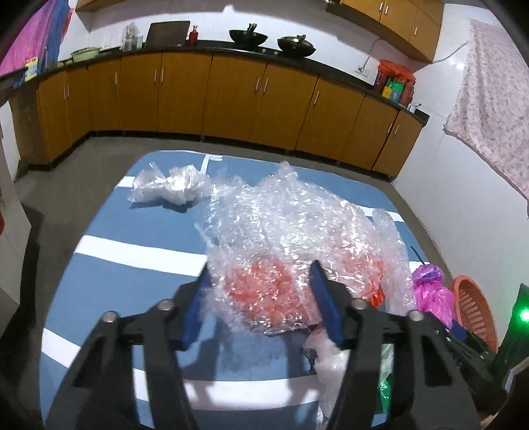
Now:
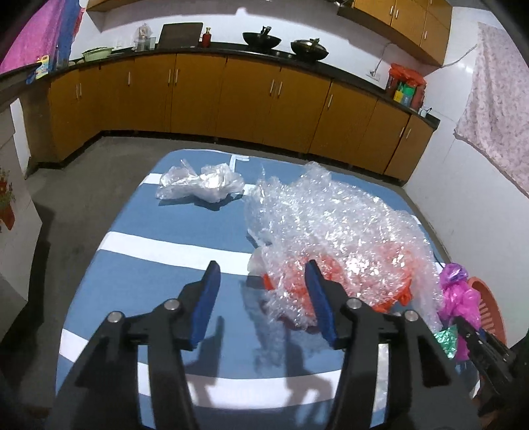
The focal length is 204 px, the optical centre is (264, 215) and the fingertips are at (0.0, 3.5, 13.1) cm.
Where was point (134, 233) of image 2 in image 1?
[107, 236]
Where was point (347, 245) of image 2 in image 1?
[302, 252]
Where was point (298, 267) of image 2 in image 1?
[246, 271]
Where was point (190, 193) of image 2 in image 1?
[159, 196]
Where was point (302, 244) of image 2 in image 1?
[254, 247]
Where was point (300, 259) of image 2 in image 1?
[250, 262]
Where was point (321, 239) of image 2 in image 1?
[274, 244]
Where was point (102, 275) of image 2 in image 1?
[78, 278]
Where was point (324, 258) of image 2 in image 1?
[276, 264]
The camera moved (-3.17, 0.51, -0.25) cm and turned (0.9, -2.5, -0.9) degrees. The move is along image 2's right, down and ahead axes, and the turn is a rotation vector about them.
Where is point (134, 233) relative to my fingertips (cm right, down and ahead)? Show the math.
Match in image 1: (107, 236)
Lens distortion: too large to triangulate
Estimated depth ≈ 20.3 cm
Right of the camera ≈ -15.2 cm
Down from the camera ≈ 2.1 cm
From the fingertips = (right, down, depth) - fingertips = (-15.2, 2.1, 20.3) - (0.0, 3.5, 13.1) = (-15.2, -1.4, 7.2) cm
Between the fingers? no
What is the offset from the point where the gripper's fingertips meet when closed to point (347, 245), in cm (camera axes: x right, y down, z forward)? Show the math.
Match in image 1: (302, 252)
Lens distortion: too large to triangulate
Estimated depth ≈ 15.4 cm
Right of the camera ≈ 6.8 cm
Down from the camera ≈ 2.4 cm
From the fingertips = (right, down, depth) - fingertips = (6.8, 2.4, 15.4) - (0.0, 3.5, 13.1) = (6.8, -1.1, 2.3) cm
Between the fingers? no
